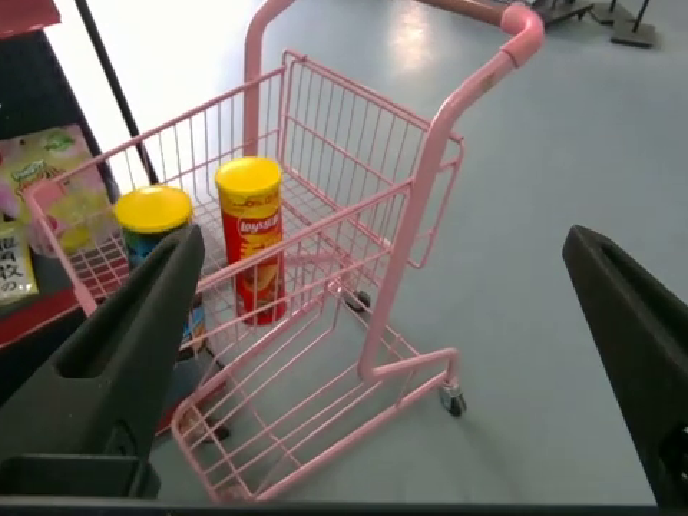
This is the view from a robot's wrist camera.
Prompt: From where the camera is, is the spot at pixel (459, 68) the more distant one compared to the spot at pixel (687, 265)? Write 1 for yes and 0 for no.
Response: 1

Prompt: What distance is the spot at pixel (513, 435) from the camera at? I need it in centimeters. Round it. Number only.
Response: 104

Prompt: Locate the smooth grey floor and estimate the distance from the camera (centimeters).
Response: (634, 129), 185 centimetres

